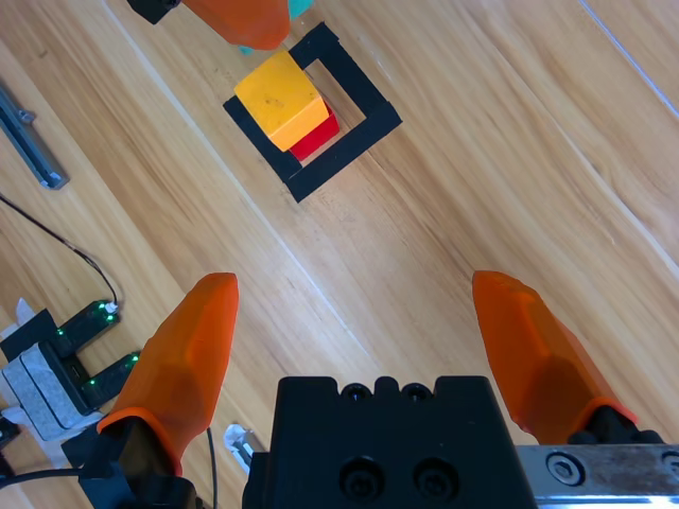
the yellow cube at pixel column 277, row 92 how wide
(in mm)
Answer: About 41 millimetres.
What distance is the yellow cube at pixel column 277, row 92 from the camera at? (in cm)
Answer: About 24.9 centimetres.
